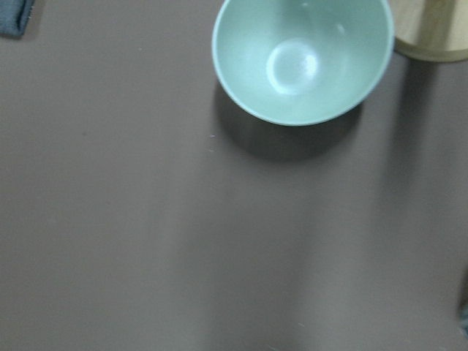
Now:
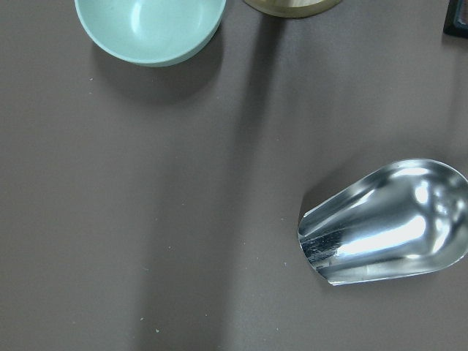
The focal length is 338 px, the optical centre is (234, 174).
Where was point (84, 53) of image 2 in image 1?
[205, 103]
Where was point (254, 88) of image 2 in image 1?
[401, 142]
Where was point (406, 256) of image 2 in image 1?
out of view
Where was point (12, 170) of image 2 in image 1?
[127, 228]
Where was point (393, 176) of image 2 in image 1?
out of view
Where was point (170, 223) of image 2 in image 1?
[304, 295]
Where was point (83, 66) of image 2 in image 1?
[205, 118]
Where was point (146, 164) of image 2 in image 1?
[275, 227]
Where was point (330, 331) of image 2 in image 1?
out of view
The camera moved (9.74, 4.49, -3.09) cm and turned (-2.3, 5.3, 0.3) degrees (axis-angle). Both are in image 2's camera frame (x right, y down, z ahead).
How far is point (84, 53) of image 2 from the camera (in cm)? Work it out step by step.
In image 1: (205, 103)
Lens distortion: small
With the camera's turn undone = (205, 103) rotated by (2.3, -5.3, -0.3) degrees = (172, 88)
Disparity in x = 172 − 84 = 88 px
Pixels from centre = 172 − 234 = -62 px
Depth = (focal length × move right − pixels from centre × move ahead) ÷ disparity = (338 × 9.74 − (-62) × (-3.09)) ÷ 88 = (3292.12 − 191.58) ÷ 88 = 3100.54 ÷ 88 = 35.2 cm
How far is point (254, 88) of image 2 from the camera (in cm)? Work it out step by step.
In image 1: (401, 142)
Lens distortion: small
With the camera's turn undone = (401, 142) rotated by (2.3, -5.3, -0.3) degrees = (364, 129)
Disparity in x = 364 − 254 = 110 px
Pixels from centre = 364 − 234 = 130 px
Depth = (focal length × move right − pixels from centre × move ahead) ÷ disparity = (338 × 9.74 − 130 × (-3.09)) ÷ 110 = (3292.12 − (-401.7)) ÷ 110 = 3693.82 ÷ 110 = 33.6 cm
